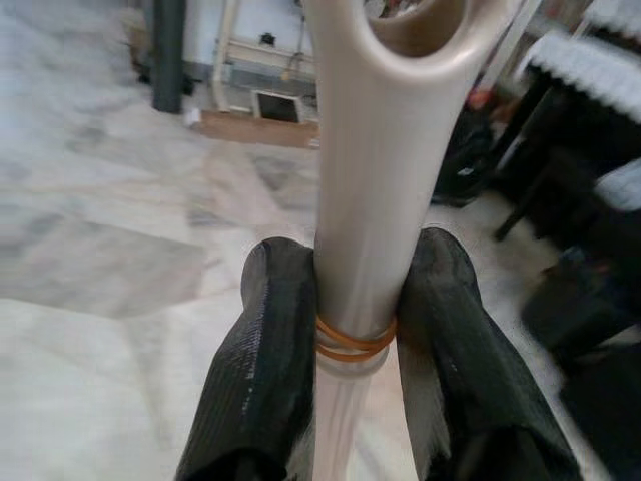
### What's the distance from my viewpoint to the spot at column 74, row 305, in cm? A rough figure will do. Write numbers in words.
Ninety-five centimetres

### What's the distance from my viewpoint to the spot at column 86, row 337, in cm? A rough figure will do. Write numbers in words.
Ninety-one centimetres

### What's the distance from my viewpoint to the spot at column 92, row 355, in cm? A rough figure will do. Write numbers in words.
Eighty-nine centimetres

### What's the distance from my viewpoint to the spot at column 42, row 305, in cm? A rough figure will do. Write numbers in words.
Ninety-three centimetres

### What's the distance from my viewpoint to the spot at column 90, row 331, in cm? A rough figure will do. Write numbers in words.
Ninety-two centimetres

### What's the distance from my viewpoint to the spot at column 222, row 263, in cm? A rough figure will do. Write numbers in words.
One hundred seventeen centimetres

